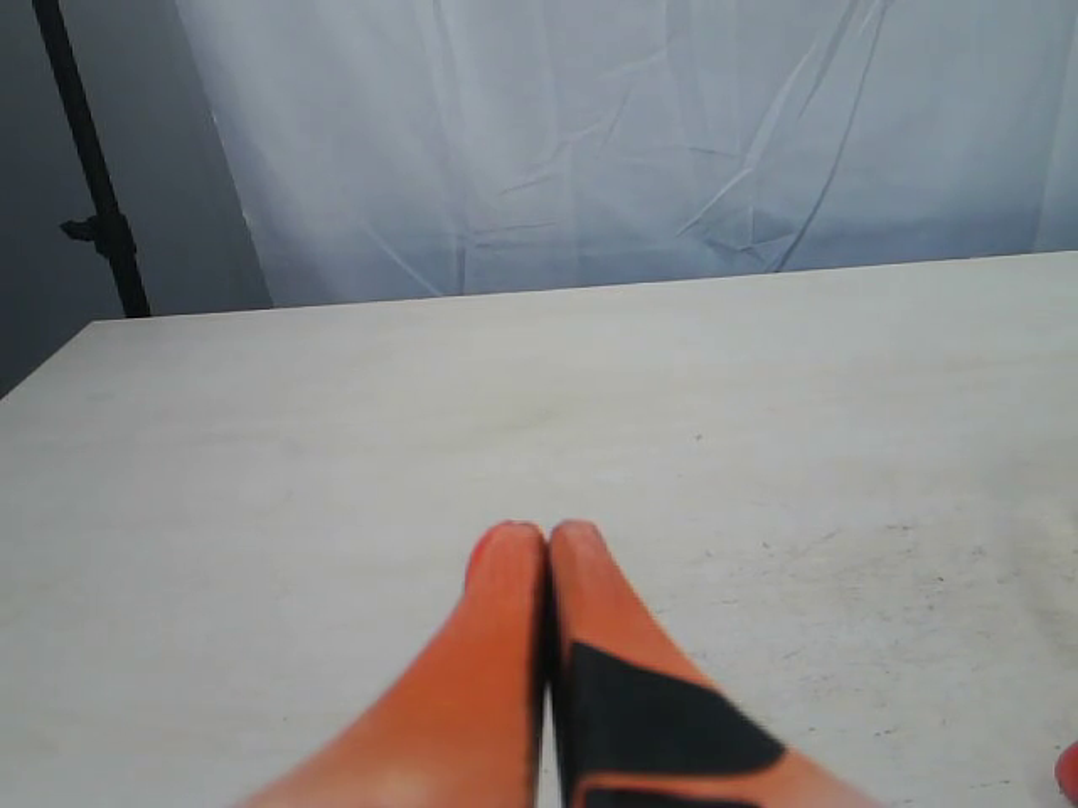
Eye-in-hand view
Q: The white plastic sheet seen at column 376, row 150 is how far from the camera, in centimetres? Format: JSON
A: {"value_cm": 67.0}
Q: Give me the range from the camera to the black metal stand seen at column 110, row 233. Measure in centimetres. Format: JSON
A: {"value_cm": 68.3}
